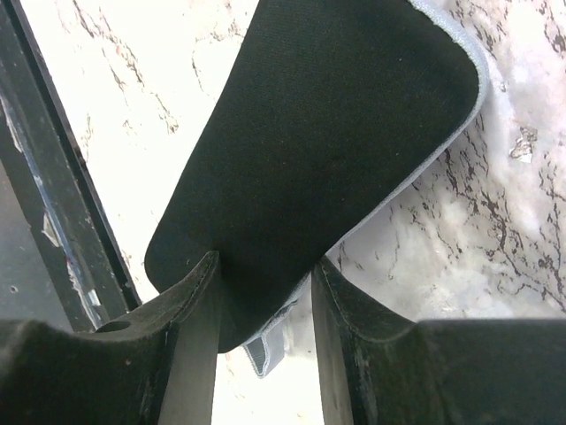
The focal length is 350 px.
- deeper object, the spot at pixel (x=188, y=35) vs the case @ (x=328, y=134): the spot at pixel (x=188, y=35)
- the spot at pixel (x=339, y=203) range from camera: 11.3 centimetres
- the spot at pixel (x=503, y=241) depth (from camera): 12.9 centimetres
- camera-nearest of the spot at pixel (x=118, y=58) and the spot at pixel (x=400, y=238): the spot at pixel (x=400, y=238)
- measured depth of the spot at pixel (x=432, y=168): 13.6 centimetres
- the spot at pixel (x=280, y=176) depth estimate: 12.0 centimetres
